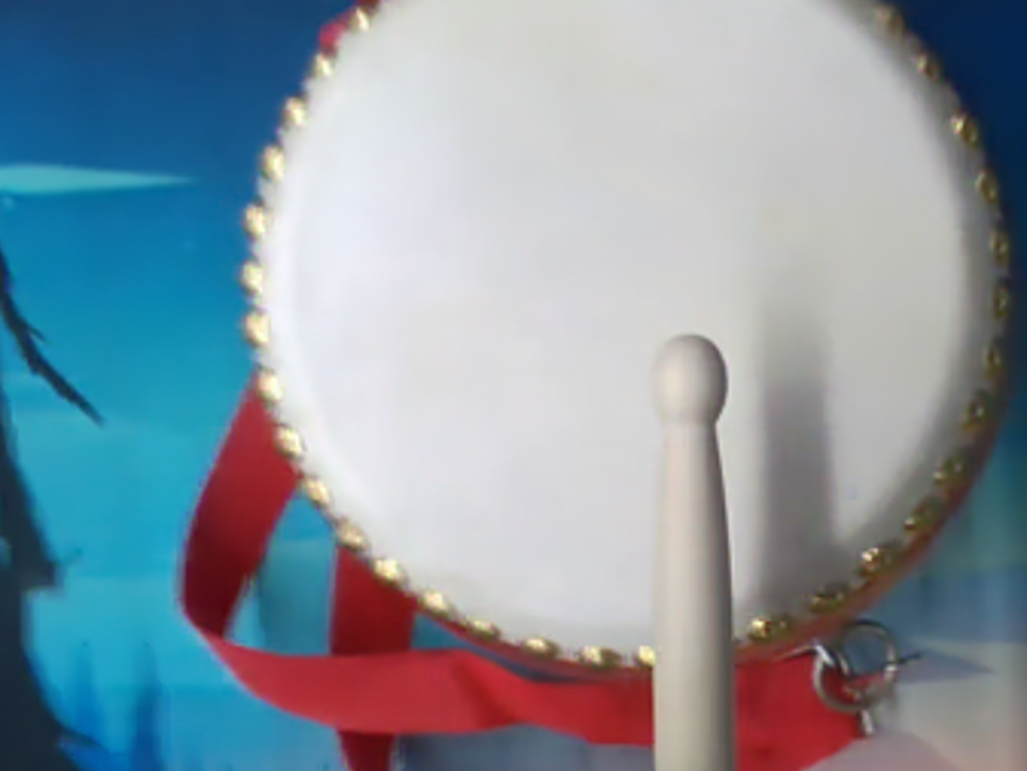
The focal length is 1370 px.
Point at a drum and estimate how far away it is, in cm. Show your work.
Pixel: (626, 147)
Endpoints: (251, 294), (1007, 294)
Size in the image = 1007 − 251 = 756 px
Actual size ≈ 16.3 cm
Depth = focal length × actual size / size in the image = 1370 × 16.3 / 756 = 29.5 cm
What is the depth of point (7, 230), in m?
0.417
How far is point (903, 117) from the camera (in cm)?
29.0
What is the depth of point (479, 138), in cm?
29.3
